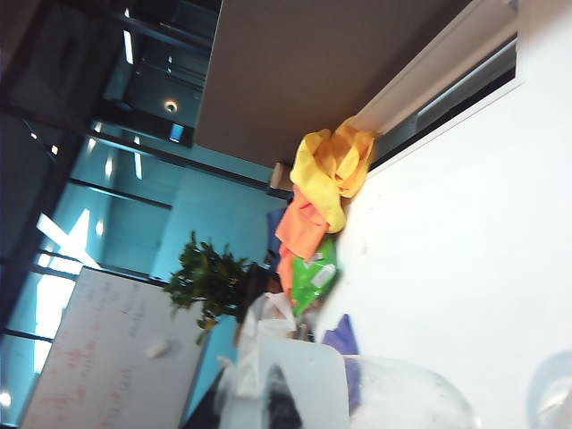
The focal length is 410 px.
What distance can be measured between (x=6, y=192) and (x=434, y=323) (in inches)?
154.43

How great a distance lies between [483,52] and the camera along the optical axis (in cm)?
53.6

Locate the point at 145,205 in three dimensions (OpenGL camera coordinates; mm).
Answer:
(-1380, 77, -3852)

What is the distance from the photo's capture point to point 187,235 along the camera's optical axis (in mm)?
3409

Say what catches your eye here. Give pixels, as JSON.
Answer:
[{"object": "whitish shovel", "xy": [304, 385]}]

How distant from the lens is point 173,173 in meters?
3.906

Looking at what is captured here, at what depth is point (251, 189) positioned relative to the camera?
353.9cm

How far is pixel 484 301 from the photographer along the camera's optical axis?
41.3 cm

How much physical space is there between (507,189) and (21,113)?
3.843m

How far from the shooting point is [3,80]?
3133 mm

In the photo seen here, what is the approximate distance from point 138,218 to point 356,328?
11.484 ft

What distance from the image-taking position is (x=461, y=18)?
512 mm

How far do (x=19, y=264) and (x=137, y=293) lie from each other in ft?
5.738

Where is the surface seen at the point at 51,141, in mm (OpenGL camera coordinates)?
(-2310, 690, -3936)

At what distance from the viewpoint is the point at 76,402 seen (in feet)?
8.184

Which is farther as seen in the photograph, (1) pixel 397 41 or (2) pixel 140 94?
(2) pixel 140 94

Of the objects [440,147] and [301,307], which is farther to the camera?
[301,307]

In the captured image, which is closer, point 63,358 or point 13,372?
point 63,358
